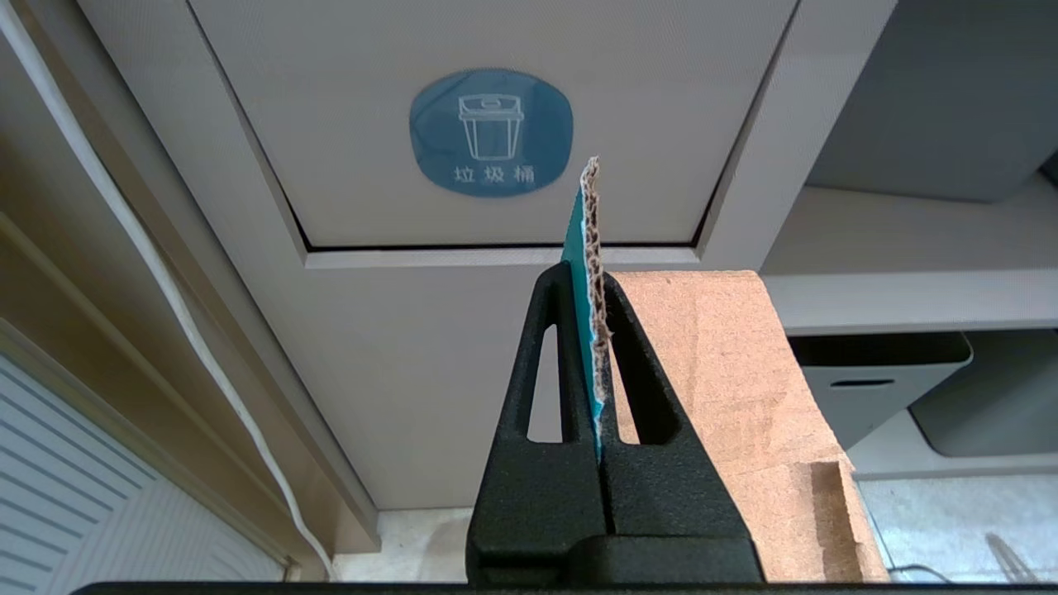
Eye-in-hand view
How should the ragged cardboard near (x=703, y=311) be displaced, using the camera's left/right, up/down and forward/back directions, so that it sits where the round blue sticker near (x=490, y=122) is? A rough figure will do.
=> Left: 7 cm, up: 11 cm and forward: 16 cm
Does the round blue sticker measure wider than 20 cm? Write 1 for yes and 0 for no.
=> 0
